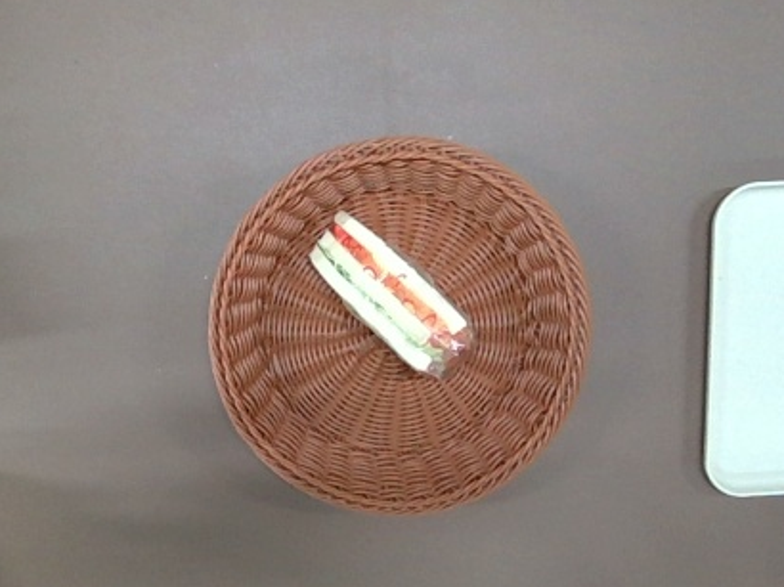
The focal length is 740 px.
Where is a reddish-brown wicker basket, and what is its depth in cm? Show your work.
Position in the image: (370, 434)
Opposite edges: (211, 326), (588, 326)
Apparent size = 588 − 211 = 377 px
Actual size ≈ 28.9 cm
Distance from the camera = focal length × actual size / apparent size = 740 × 28.9 / 377 = 56.7 cm
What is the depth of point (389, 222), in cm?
59.6
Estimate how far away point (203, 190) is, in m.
0.608
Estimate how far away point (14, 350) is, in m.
0.635
